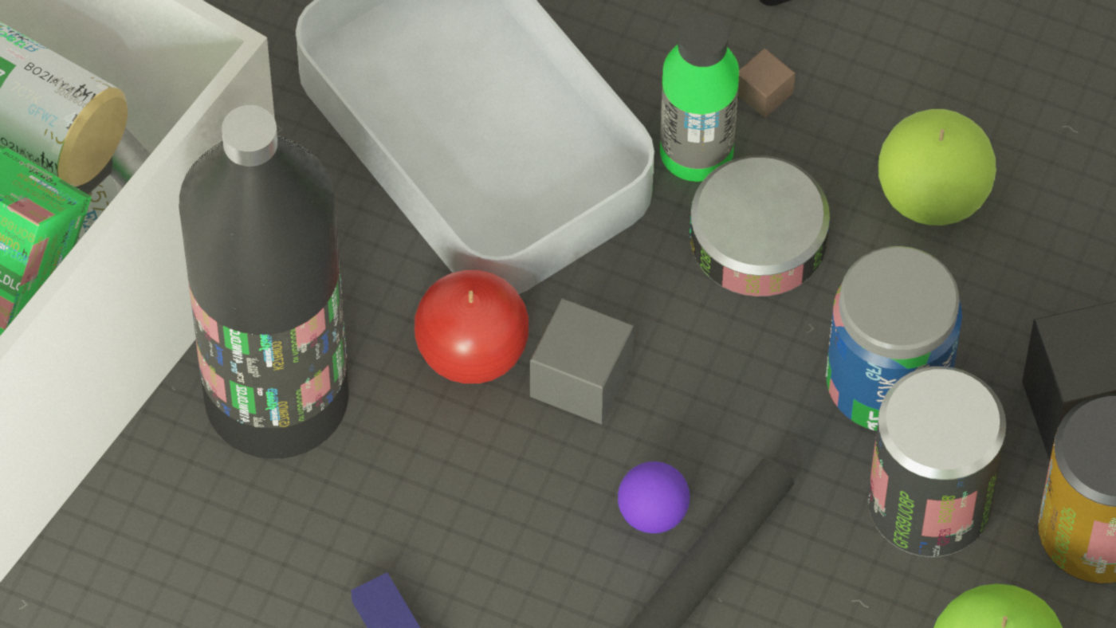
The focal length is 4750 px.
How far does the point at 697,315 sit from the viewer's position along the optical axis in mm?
2916

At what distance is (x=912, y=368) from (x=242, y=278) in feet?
1.344

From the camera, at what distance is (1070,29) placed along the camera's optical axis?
301.8 centimetres

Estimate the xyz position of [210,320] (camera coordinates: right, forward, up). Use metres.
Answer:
(-0.200, 2.740, -0.004)

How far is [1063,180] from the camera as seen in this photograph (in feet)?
9.724

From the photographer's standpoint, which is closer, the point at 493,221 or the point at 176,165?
the point at 176,165

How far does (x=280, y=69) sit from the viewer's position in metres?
3.002

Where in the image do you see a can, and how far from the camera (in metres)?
(936, 461), 2.744 metres

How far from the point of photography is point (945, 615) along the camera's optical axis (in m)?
2.756

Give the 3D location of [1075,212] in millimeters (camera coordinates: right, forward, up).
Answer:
(322, 2953, 63)

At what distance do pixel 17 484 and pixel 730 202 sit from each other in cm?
47.6

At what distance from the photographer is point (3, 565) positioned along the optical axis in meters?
2.817

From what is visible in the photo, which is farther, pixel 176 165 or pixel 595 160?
pixel 595 160

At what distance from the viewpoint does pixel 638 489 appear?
2.813 meters

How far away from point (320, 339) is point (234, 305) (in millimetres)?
79

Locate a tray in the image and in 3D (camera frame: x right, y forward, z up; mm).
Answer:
(480, 127), at (-49, 2978, 117)

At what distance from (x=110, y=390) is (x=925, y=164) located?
51.4 centimetres

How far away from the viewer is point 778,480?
2.834 metres
